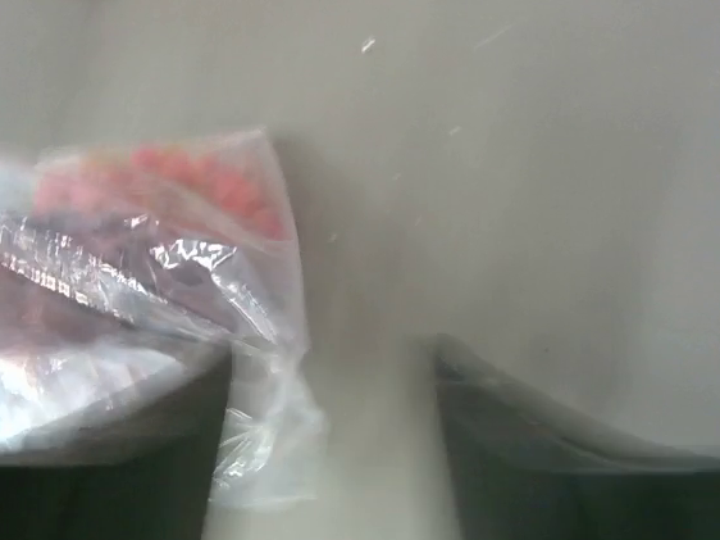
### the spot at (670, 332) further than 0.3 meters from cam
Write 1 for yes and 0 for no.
0

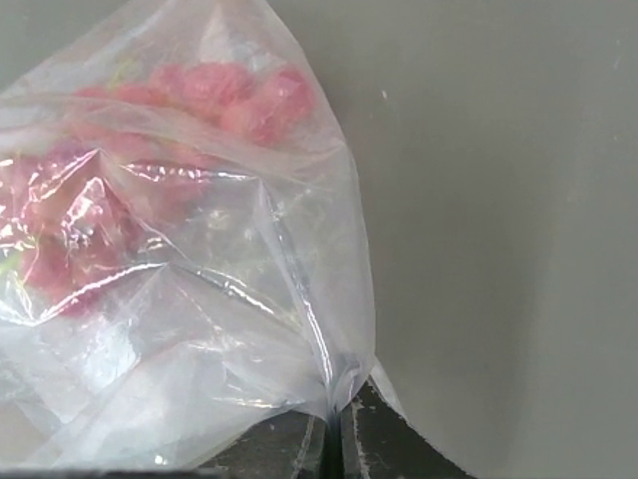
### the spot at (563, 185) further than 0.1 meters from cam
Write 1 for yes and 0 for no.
1

